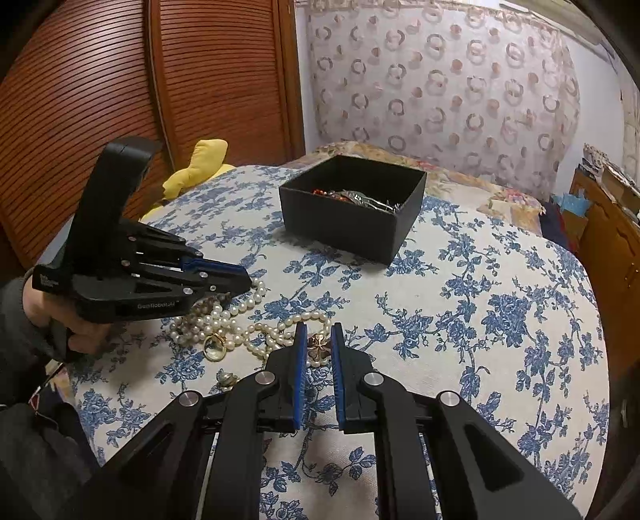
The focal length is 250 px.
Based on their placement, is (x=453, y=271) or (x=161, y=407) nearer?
(x=161, y=407)

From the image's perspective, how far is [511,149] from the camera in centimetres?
129.2

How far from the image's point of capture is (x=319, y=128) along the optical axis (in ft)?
6.812

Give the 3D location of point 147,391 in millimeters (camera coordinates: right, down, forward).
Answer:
(-135, 96, 142)

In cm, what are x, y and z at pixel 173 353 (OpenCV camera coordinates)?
(-12.0, 6.9, 16.9)

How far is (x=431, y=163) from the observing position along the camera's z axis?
177.0 cm

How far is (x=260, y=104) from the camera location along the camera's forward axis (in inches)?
39.35

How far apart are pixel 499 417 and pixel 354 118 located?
226.5cm

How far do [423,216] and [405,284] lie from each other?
128 millimetres

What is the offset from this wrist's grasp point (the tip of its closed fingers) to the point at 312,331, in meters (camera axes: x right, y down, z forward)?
(-0.006, 0.010, 0.053)

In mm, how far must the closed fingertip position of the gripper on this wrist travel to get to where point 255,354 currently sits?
68

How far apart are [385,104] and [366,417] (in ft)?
7.145

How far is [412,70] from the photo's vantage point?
133.3cm

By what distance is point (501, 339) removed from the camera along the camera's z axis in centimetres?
15.6

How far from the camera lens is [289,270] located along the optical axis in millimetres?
235

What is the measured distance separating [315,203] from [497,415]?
23.8cm

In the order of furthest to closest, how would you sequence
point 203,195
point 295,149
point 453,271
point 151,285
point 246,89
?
point 295,149 > point 246,89 > point 203,195 > point 453,271 > point 151,285

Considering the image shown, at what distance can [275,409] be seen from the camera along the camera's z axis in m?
0.068

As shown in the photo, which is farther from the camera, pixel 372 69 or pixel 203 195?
pixel 372 69

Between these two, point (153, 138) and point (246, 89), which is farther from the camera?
point (246, 89)

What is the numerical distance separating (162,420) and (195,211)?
0.363 m

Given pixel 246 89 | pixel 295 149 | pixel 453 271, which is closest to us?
pixel 453 271

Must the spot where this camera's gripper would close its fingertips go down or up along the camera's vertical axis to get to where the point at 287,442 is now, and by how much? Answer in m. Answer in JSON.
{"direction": "down", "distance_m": 0.068}

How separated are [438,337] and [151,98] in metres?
1.042

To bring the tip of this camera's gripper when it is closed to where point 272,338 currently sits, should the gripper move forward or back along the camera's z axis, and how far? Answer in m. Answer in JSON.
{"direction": "forward", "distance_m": 0.046}

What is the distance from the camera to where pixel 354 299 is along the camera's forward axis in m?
0.203

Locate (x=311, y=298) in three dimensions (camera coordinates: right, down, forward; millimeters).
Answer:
(-6, 24, 207)
